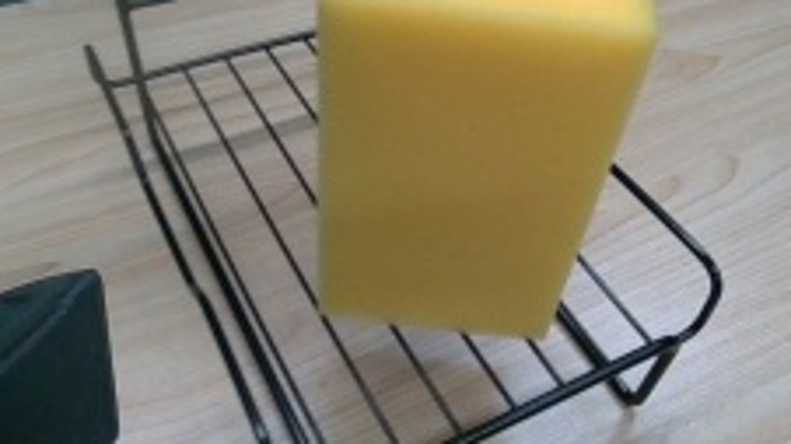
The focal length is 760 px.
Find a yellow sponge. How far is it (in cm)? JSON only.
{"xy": [488, 29], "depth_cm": 15.2}
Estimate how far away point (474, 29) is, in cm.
15.3
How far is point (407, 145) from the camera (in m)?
0.175
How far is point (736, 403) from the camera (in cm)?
26.1
